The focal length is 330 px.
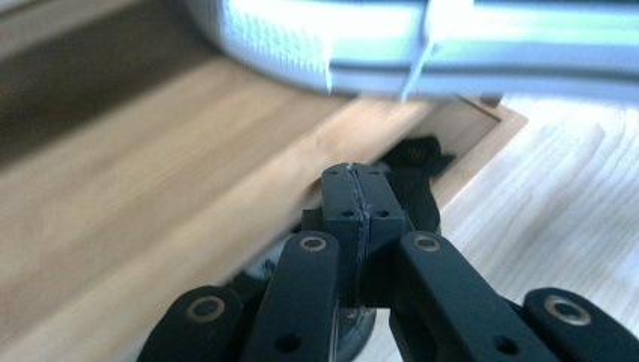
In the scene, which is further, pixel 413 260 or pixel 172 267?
pixel 172 267

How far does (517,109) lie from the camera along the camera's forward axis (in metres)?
0.371

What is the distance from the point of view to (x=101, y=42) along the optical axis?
0.531ft

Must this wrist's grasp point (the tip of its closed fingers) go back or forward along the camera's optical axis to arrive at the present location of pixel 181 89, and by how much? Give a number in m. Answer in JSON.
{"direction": "forward", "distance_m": 0.025}

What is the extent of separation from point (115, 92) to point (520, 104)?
400 mm

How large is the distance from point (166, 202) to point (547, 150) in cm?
37.0

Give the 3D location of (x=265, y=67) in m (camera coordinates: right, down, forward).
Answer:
(-0.022, -0.047, 0.135)

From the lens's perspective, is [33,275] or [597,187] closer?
[33,275]

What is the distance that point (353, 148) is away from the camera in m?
0.104

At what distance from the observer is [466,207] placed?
306 mm

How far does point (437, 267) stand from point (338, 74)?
84mm

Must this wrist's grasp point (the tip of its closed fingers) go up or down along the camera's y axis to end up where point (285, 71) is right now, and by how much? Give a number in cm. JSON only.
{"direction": "up", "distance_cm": 5.1}

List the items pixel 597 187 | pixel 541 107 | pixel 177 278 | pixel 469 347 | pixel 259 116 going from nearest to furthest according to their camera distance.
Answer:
pixel 469 347, pixel 177 278, pixel 259 116, pixel 597 187, pixel 541 107

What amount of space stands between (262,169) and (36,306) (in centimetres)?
7.3

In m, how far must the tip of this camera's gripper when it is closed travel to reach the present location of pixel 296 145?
0.027

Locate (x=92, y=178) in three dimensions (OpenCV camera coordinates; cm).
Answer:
(-8.0, -0.1, 11.5)

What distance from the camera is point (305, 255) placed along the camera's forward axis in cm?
6.8

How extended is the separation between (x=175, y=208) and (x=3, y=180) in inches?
2.72

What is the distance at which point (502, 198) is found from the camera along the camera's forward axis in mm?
309

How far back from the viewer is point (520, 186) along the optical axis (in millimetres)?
315

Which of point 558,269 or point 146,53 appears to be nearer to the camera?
point 146,53

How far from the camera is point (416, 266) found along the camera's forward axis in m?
0.065

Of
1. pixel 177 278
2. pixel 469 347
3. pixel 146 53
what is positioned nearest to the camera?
pixel 469 347

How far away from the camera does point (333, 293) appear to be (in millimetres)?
58

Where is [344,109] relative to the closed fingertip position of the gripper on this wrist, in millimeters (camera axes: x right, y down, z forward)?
(0, -34, 9)

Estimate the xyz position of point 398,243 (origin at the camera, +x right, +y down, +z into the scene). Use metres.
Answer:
(0.018, 0.014, 0.074)

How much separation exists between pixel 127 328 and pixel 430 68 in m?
0.125
